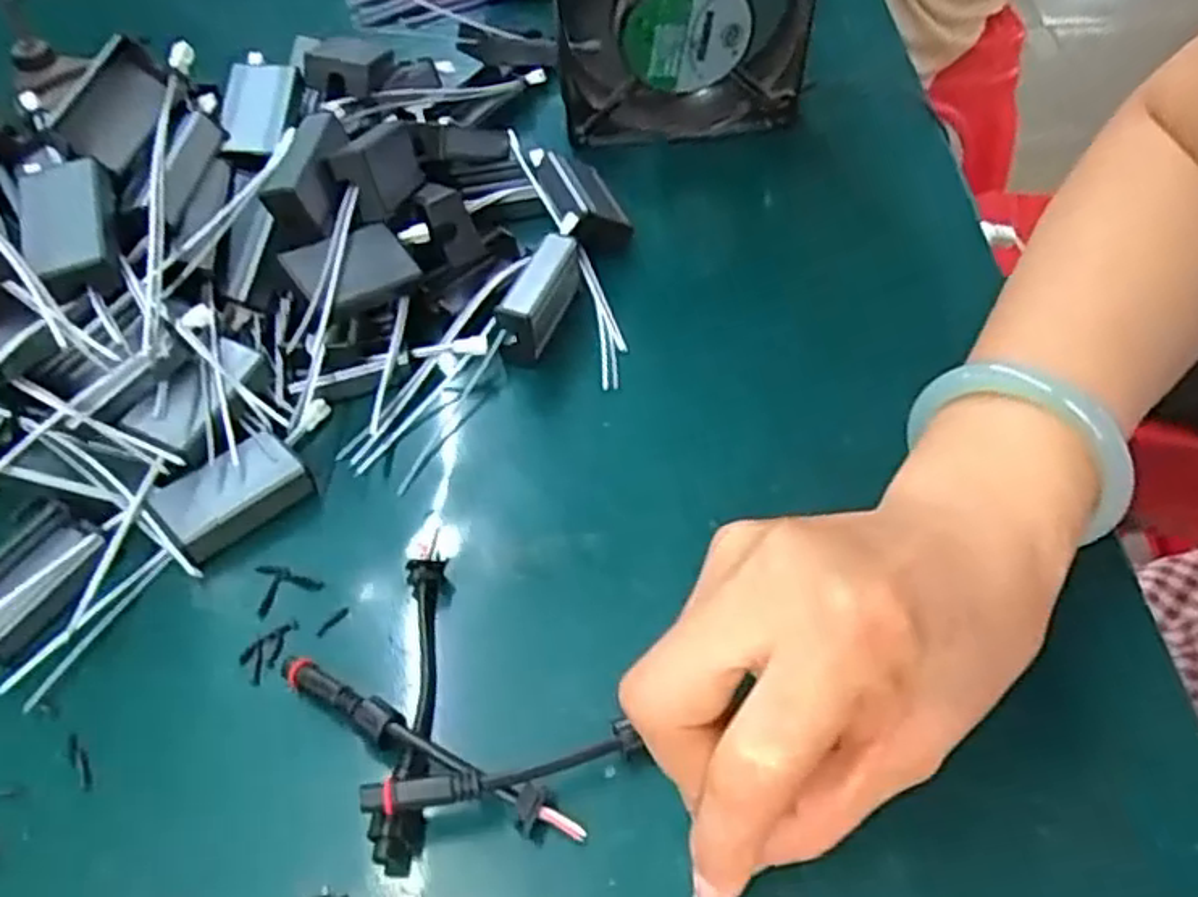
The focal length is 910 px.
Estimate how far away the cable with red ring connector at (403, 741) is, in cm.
27.4
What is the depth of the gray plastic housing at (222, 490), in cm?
33.2
